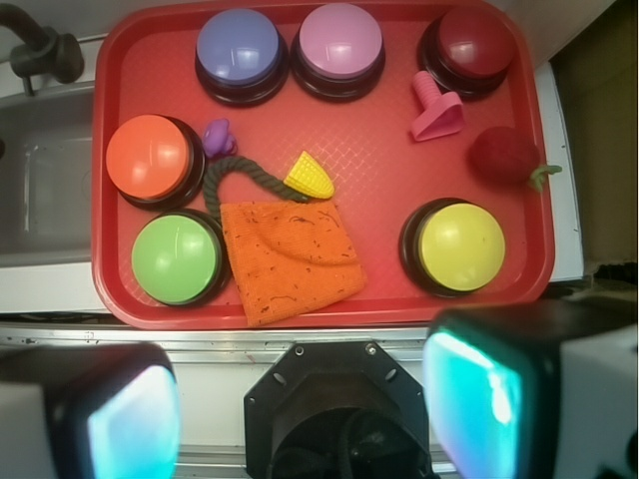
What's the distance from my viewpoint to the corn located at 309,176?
10.7 inches.
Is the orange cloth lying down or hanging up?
The orange cloth is lying down on the tray.
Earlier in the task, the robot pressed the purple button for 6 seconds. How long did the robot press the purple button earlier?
6 seconds
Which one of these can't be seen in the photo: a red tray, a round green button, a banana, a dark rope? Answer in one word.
Banana
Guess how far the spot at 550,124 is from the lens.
12.3 inches.
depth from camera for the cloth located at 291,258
10.7 inches.
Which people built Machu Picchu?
Machu Picchu was built by the Inca.
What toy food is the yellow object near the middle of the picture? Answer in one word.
Corn
